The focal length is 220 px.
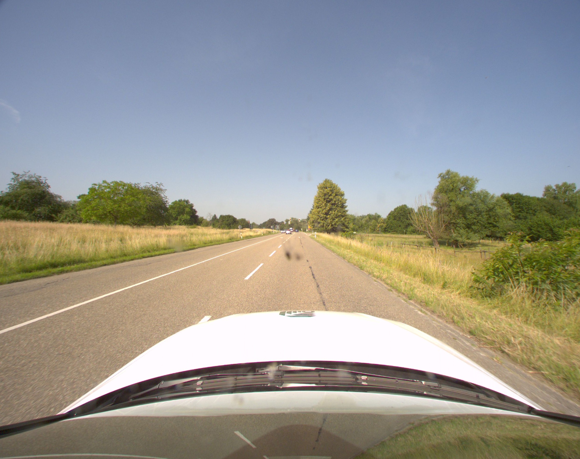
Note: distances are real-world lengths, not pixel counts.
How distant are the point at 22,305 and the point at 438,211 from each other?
5761 cm

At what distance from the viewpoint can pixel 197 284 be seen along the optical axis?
5980 millimetres

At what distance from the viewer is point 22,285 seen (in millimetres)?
6044

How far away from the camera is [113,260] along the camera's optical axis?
1021 centimetres

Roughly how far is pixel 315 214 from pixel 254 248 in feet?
118

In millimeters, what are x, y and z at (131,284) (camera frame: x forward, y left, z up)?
(6106, 4585, -1549)

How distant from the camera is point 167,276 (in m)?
6.99

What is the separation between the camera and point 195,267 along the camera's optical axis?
343 inches

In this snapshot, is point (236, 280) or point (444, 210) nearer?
point (236, 280)

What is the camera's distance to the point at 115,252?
1284 cm

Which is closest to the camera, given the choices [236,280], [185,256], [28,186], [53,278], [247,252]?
[236,280]

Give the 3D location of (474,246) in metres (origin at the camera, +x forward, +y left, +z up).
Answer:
(50.40, -41.95, -4.15)

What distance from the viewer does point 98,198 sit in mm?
31332

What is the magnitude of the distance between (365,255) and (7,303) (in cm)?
1394

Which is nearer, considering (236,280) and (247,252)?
(236,280)

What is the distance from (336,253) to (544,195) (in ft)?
348

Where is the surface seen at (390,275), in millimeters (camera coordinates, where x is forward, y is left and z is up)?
(7048, -3130, -1498)

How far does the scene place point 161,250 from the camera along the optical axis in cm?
1406

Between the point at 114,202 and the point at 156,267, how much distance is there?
2999cm

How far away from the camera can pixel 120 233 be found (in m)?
23.9

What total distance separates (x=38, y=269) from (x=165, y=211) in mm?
51086

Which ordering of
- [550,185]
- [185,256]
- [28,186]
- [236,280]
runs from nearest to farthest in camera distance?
[236,280], [185,256], [28,186], [550,185]

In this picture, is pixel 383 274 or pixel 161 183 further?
pixel 161 183
